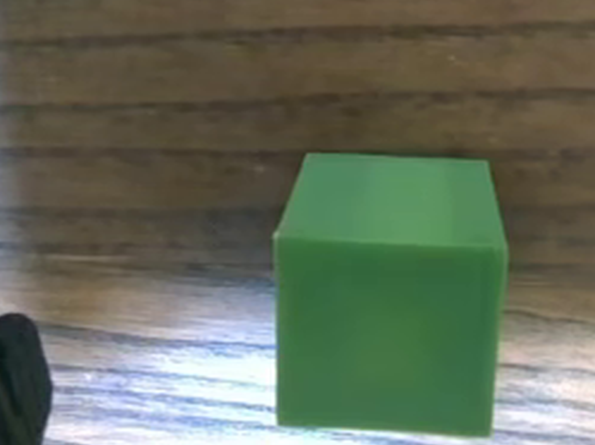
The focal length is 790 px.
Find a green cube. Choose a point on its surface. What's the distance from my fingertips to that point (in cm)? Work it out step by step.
Where the fingertips would meet: pixel (378, 364), depth ≈ 9.9 cm
Green cube: pixel (388, 238), depth ≈ 8.8 cm
Forward = object depth - fingertip depth = 8.8 - 9.9 = -1.1 cm
Right of the fingertips ≈ 0.1 cm
Down from the fingertips ≈ -1.8 cm
Straight-line distance = √(forward² + right² + down²) = √((-1.1)² + 0.1² + (-1.8)²) = 2.1 cm
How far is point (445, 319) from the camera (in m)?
0.089
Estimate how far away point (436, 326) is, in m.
0.089
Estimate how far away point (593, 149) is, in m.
0.110
